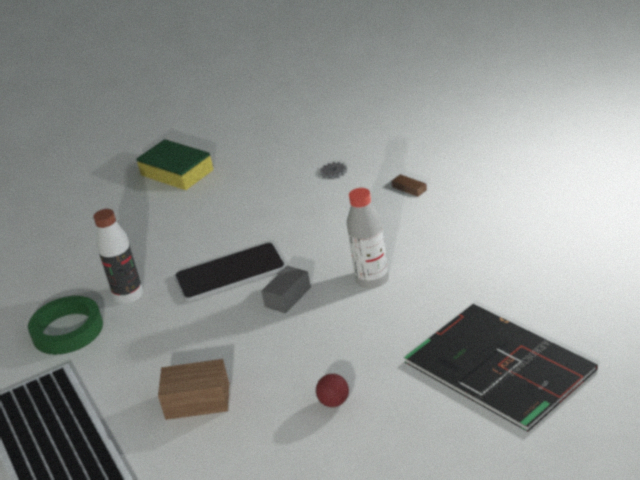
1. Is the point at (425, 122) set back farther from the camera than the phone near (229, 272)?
Yes
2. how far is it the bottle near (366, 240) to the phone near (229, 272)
As the crow flies, the bottle near (366, 240) to the phone near (229, 272) is 0.8 ft.
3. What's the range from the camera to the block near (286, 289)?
The estimated depth of the block near (286, 289) from the camera is 5.3 ft.
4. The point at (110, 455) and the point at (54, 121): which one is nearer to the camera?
Between the point at (110, 455) and the point at (54, 121), the one that comes first in depth is the point at (110, 455).
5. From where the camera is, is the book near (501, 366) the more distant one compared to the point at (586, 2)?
No
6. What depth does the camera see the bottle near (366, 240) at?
The image puts the bottle near (366, 240) at a depth of 5.2 ft.
